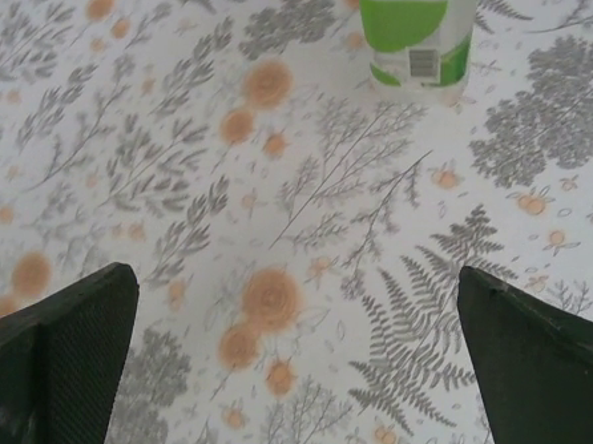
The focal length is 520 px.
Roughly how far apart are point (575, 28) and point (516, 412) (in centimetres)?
34.1

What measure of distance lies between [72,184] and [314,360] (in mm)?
263

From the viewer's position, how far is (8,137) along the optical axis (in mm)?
487

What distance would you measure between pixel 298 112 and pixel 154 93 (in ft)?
0.44

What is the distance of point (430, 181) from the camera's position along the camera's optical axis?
372mm

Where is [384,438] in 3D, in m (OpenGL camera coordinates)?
(0.059, -0.143, -0.349)

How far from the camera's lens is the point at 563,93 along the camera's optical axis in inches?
14.12

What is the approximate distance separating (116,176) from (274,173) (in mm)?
144

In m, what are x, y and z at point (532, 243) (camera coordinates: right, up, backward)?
(0.156, -0.014, -0.346)

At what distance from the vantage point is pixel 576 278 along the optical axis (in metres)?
0.34

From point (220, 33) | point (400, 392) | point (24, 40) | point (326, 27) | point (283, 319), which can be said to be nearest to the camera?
point (400, 392)

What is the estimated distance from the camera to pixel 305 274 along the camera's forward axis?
15.13 inches

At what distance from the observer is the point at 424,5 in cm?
23.4

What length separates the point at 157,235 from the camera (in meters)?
0.42

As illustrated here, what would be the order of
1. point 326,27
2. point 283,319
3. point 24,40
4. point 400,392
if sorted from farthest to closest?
point 24,40
point 326,27
point 283,319
point 400,392

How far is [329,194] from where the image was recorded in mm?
391

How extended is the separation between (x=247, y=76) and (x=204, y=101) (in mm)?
43

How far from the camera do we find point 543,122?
35.9cm

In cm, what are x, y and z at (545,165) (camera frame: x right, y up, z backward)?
(16.9, 3.8, -35.3)

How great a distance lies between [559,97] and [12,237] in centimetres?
46.1

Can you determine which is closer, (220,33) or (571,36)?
(571,36)

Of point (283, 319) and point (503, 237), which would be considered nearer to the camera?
point (503, 237)

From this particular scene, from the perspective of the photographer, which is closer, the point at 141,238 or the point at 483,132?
the point at 483,132
